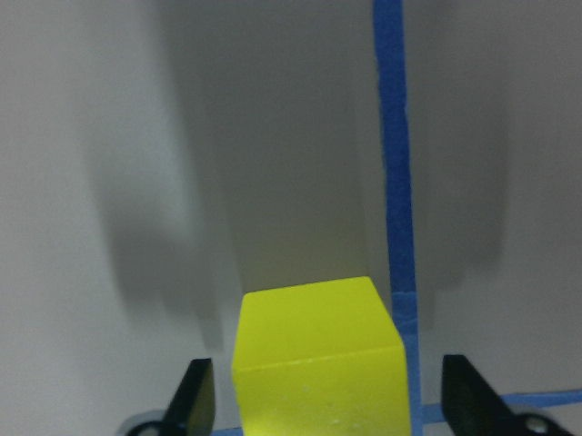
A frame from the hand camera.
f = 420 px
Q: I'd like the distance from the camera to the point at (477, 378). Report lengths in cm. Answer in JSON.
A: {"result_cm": 12.4}
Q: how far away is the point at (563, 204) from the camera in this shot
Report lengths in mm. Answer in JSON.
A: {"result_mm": 161}
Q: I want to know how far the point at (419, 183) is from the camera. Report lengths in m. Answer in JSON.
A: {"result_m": 0.156}
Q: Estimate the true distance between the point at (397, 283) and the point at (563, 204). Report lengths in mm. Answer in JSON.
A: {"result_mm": 69}
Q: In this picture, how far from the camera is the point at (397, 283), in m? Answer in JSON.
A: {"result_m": 0.168}
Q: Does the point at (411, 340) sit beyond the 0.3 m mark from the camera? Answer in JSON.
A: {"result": false}
